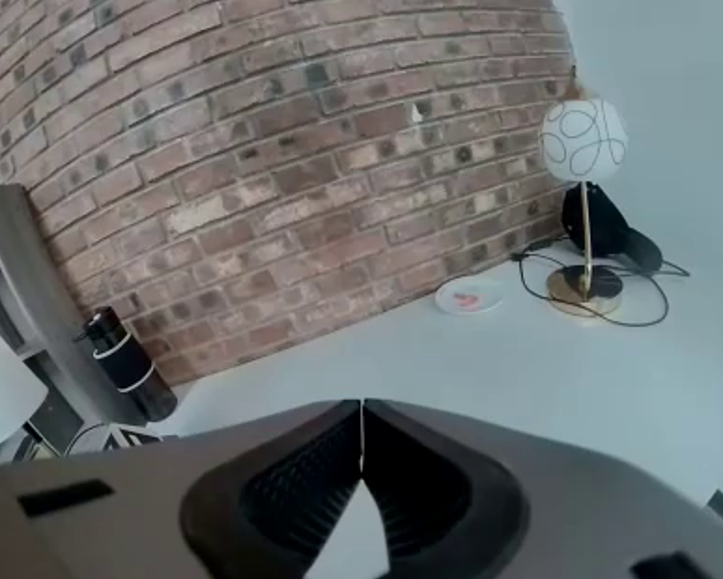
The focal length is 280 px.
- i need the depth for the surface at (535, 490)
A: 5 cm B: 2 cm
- A
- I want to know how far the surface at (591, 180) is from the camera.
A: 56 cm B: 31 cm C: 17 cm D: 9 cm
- B
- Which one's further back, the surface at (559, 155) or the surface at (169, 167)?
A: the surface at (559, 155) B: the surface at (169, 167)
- B
